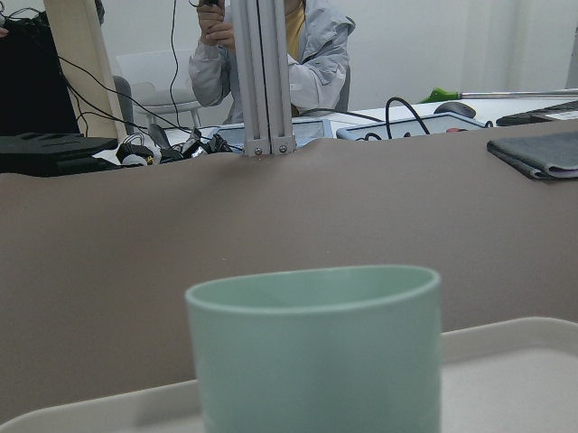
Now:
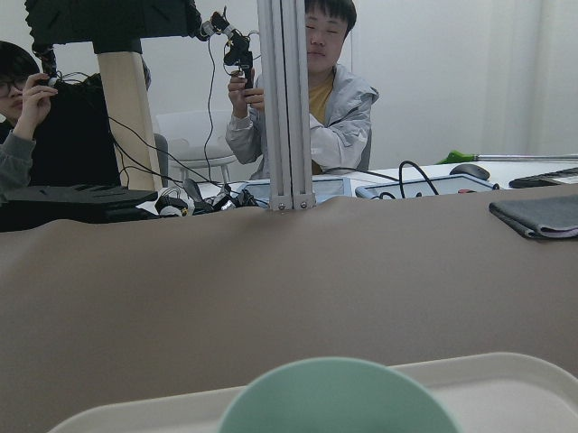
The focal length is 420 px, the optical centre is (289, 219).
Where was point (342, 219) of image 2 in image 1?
[327, 164]
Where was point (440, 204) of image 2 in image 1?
[432, 144]
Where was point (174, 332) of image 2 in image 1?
[138, 304]
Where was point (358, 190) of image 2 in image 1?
[339, 132]
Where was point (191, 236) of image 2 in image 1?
[157, 188]
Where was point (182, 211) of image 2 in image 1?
[148, 160]
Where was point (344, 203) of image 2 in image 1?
[328, 146]
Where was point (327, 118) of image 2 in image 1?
[300, 54]
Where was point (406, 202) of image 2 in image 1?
[395, 143]
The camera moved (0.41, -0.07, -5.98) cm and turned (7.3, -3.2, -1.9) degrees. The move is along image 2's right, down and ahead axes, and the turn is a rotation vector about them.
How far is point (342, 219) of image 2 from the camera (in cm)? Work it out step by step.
Match in image 1: (327, 164)
Lens distortion: small
With the camera's turn undone = (327, 164) rotated by (-7.3, 3.2, 1.9) degrees = (351, 219)
Shift in x = 351 - 342 = 9 px, too small to triangulate
Depth by eye: about 58.3 cm
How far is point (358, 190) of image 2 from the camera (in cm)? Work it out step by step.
Match in image 1: (339, 132)
Lens distortion: small
With the camera's turn undone = (339, 132) rotated by (-7.3, 3.2, 1.9) degrees = (364, 188)
Shift in x = 364 - 358 = 6 px, too small to triangulate
Depth by eye: about 102.9 cm
